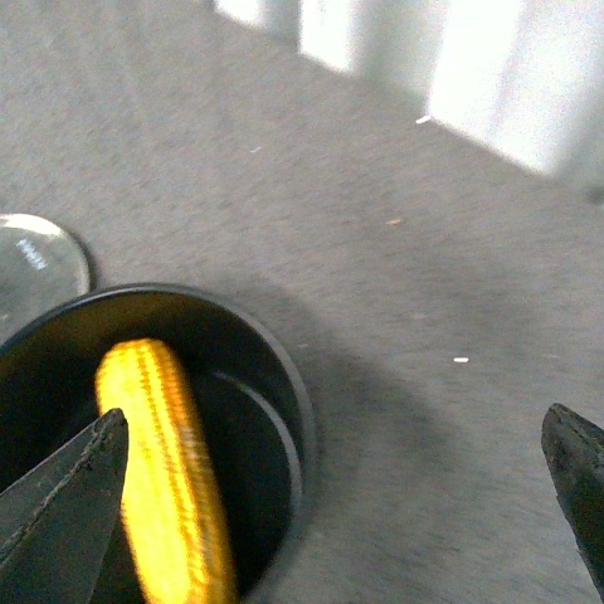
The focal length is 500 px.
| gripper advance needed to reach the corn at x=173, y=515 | 0.074 meters |
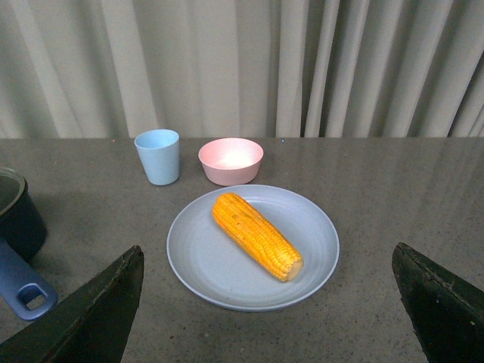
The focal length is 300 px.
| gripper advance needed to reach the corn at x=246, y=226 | 0.229 meters |
